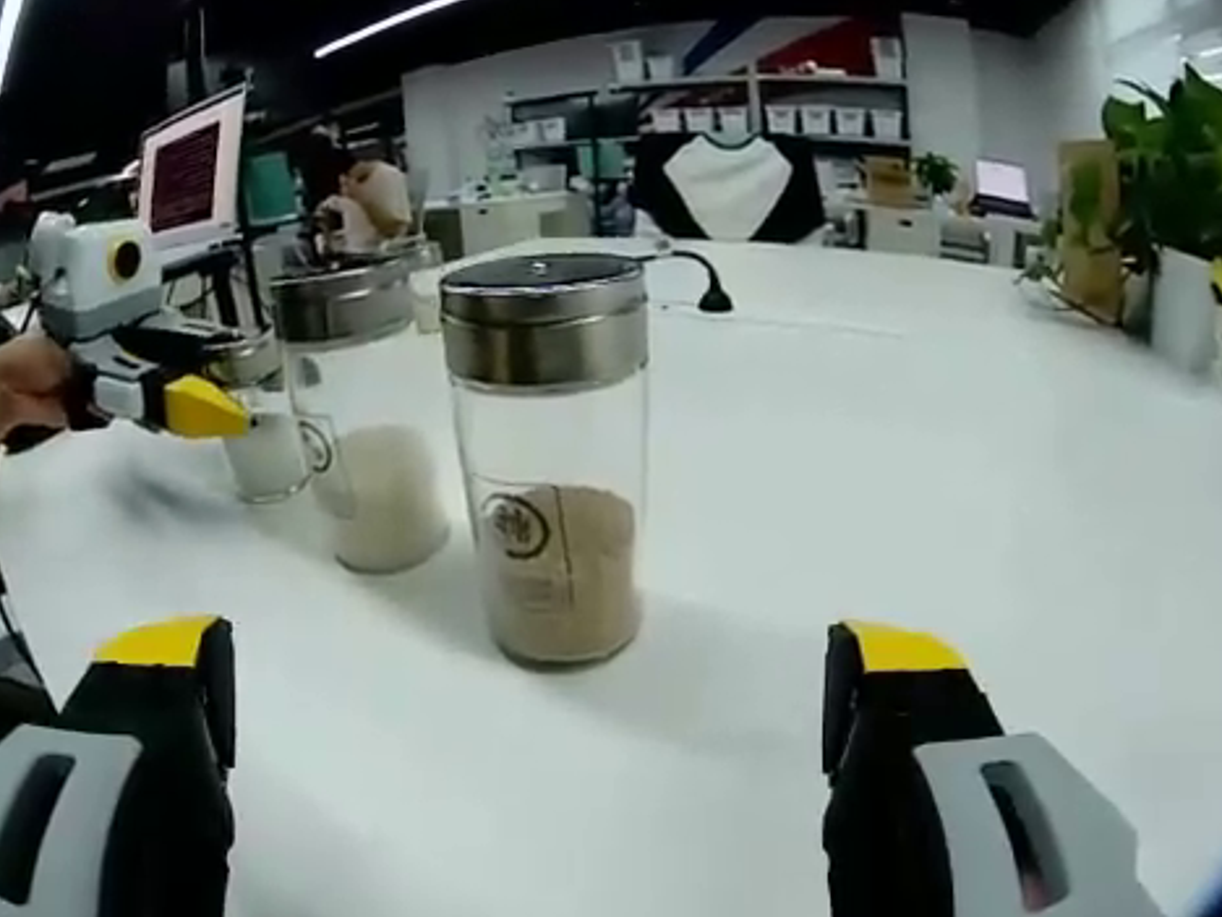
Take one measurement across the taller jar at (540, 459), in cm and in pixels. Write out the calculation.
True size ≈ 4.7 cm
Endpoints: (463, 459), (643, 459)
Apparent size = 643 − 463 = 180 px
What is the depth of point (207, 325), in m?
0.30
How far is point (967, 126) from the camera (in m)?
3.15
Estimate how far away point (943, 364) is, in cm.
35.9
